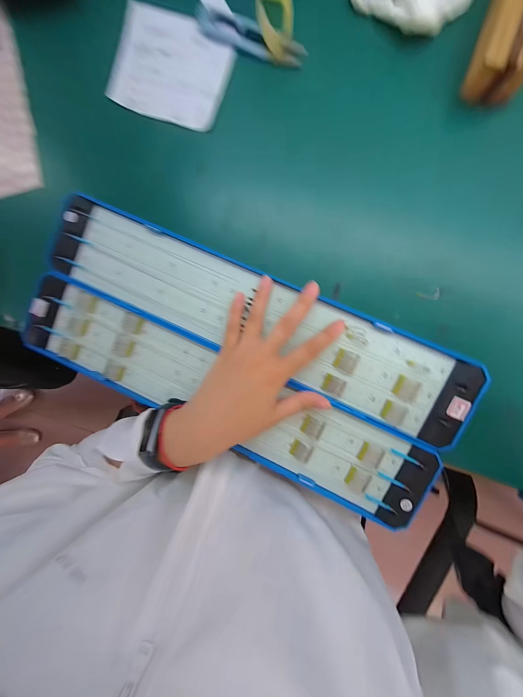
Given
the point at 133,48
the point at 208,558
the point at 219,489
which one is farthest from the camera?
the point at 133,48

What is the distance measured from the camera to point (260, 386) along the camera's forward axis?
0.205 metres

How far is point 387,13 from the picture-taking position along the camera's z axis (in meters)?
0.209

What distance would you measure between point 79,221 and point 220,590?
35.5 cm

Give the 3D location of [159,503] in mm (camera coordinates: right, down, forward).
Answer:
(-91, 138, 216)

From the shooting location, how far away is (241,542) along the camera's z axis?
196 mm

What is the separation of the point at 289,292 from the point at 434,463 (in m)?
0.210

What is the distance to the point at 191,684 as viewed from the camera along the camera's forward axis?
0.428 ft

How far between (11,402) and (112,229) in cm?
151.7

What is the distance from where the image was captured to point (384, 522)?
0.769 ft

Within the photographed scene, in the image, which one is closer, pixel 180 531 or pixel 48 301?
pixel 180 531

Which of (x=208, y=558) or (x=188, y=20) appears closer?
(x=208, y=558)

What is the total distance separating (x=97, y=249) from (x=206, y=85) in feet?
0.641

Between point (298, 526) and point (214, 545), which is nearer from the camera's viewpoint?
point (214, 545)

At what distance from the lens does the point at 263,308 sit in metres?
0.234

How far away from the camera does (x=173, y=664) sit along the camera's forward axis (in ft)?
0.430

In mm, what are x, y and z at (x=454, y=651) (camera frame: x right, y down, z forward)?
(157, 246, 196)

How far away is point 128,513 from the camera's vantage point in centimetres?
20.6

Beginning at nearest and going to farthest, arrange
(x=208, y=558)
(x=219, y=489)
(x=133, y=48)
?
1. (x=208, y=558)
2. (x=219, y=489)
3. (x=133, y=48)

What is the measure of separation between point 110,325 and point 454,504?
0.538 metres

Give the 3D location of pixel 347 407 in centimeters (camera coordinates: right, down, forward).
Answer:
(8.1, 5.6, 23.0)

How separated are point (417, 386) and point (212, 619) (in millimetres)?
235

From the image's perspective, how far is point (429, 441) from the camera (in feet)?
0.742
